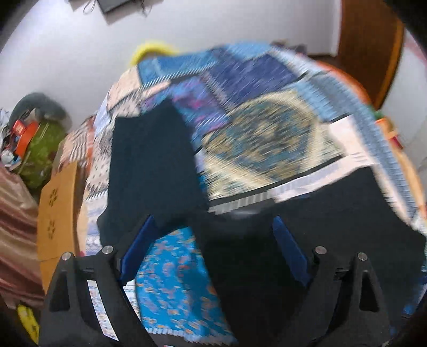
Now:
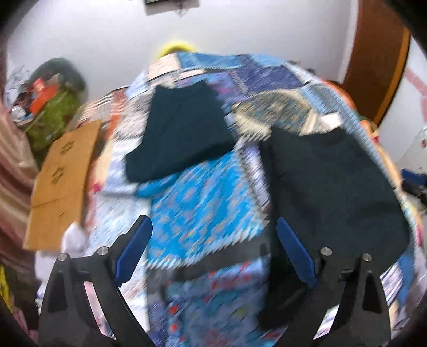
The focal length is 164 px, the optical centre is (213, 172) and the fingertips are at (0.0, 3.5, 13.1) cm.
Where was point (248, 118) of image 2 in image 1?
[224, 164]
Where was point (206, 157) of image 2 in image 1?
[177, 226]
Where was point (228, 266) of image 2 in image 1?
out of view
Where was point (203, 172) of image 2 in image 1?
[178, 243]
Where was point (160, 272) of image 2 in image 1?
[157, 335]
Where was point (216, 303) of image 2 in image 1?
out of view
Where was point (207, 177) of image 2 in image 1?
[182, 251]
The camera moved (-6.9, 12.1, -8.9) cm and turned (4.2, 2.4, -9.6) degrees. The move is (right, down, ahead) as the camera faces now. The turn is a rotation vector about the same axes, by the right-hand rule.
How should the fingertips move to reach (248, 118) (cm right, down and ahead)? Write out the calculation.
Match in image 1: (224, 164)
Lens distortion: small
With the camera's turn undone = (224, 164) rotated by (-4.2, -2.4, 9.6) degrees = (217, 177)
Disparity in y = 177 - 118 = 59 px
Pixels from centre = 177 - 172 = 5 px
Depth = (focal length · move down - pixels from centre · move ahead) / disparity = (164 · 12.1 - 5 · (-8.9)) / 59 = (1984.4 - (-44.5)) / 59 = 2028.9 / 59 = 34.4 cm
Right of the camera ≈ 7.8 cm
Down from the camera ≈ -12.0 cm
Offset = (right, down, depth) - fingertips = (7.8, -12.0, 34.4) - (0.0, 3.5, 13.1) = (7.8, -15.5, 21.3) cm
Would closing now pinch that exact spot? no
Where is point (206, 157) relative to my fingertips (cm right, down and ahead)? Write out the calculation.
Match in image 1: (177, 226)
Lens distortion: small
With the camera's turn undone = (177, 226) rotated by (-4.2, -2.4, 9.6) degrees = (159, 233)
Disparity in y = 233 - 157 = 76 px
Pixels from centre = 233 - 172 = 61 px
Depth = (focal length · move down - pixels from centre · move ahead) / disparity = (164 · 12.1 - 61 · (-8.9)) / 76 = (1984.4 - (-542.9)) / 76 = 2527.3 / 76 = 33.3 cm
Right of the camera = (x - centre x) · depth / focal length = (206 - 213) · 33.3 / 164 = -1.4 cm
Down from the camera = (y - centre y) · depth / focal length = (157 - 172) · 33.3 / 164 = -3.0 cm
Offset = (right, down, depth) - fingertips = (-1.4, -3.0, 33.3) - (0.0, 3.5, 13.1) = (-1.4, -6.5, 20.2) cm
Would closing now pinch that exact spot? no
